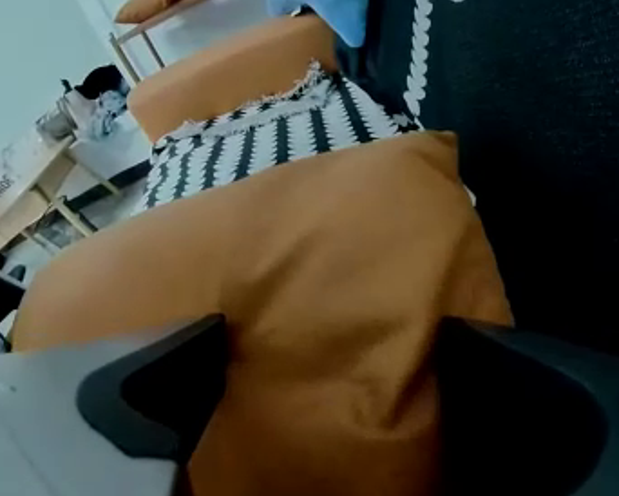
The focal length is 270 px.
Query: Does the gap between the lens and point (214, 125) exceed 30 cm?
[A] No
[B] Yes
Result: [B] Yes
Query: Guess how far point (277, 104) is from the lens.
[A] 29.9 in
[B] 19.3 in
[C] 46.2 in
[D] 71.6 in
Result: [B] 19.3 in
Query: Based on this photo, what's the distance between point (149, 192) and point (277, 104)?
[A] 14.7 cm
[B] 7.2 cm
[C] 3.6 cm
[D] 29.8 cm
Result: [D] 29.8 cm
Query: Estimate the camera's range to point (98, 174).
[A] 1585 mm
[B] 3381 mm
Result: [A] 1585 mm
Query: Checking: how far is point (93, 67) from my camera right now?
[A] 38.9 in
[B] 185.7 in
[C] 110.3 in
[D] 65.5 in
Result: [A] 38.9 in
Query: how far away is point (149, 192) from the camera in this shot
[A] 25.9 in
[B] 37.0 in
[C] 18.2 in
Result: [C] 18.2 in
